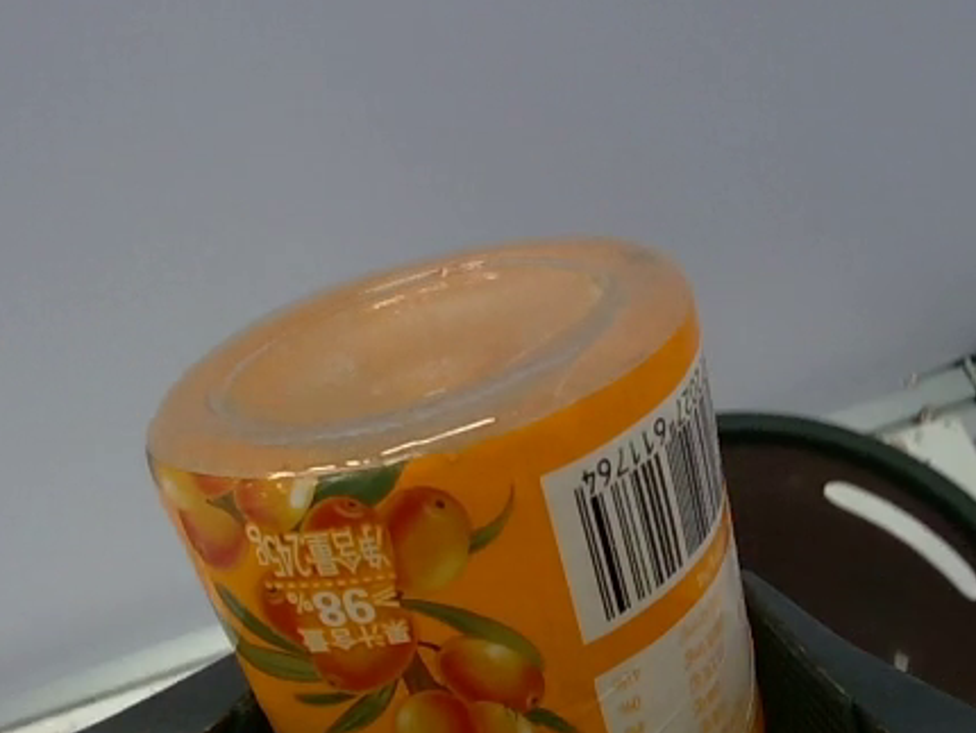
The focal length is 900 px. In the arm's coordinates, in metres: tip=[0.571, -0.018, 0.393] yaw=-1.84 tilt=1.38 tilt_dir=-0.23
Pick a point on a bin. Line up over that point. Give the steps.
Bin: pixel (879, 593)
Spot straight below the gripper: (550, 575)
Offset right in the image ≈ 0.083 m
Offset up in the image ≈ 0.064 m, ignoring height (the point only appears below the landing spot because of the viewpoint)
Image right, in the arm's axes = (cos(yaw), sin(yaw)) = (cos(-1.84), sin(-1.84)) = (-0.266, -0.964)
Image up, in the arm's axes = (-sin(yaw), cos(yaw)) = (0.964, -0.266)
Move = offset right × image right + offset up × image up = 0.083 × (-0.266, -0.964) + 0.064 × (0.964, -0.266) = (0.040, -0.097) m
New position = tip + move = (0.571, -0.018) + (0.040, -0.097) = (0.611, -0.115) m
Length of the move = √(0.040² + (-0.097)²) = 0.105 m
Lined up already (within 0.02 m)? 0.105 ≥ 0.02, so no
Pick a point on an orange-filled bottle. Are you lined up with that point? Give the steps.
Orange-filled bottle: pixel (473, 568)
Spot straight below the gripper: (550, 575)
Offset right in the image ≈ 0.010 m, ignoring height (the point only appears left of the landing spot because of the viewpoint)
Offset up in the image ≈ -0.027 m
Image right, in the arm's axes = (cos(yaw), sin(yaw)) = (cos(-1.84), sin(-1.84)) = (-0.266, -0.964)
Image up, in the arm's axes = (-sin(yaw), cos(yaw)) = (0.964, -0.266)
Move = offset right × image right + offset up × image up = 0.010 × (-0.266, -0.964) + (-0.027) × (0.964, -0.266) = (-0.029, -0.002) m
New position = tip + move = (0.571, -0.018) + (-0.029, -0.002) = (0.542, -0.020) m
Length of the move = √((-0.029)² + (-0.002)²) = 0.029 m
Lined up (within 0.02 m)? 0.029 ≥ 0.02, so no
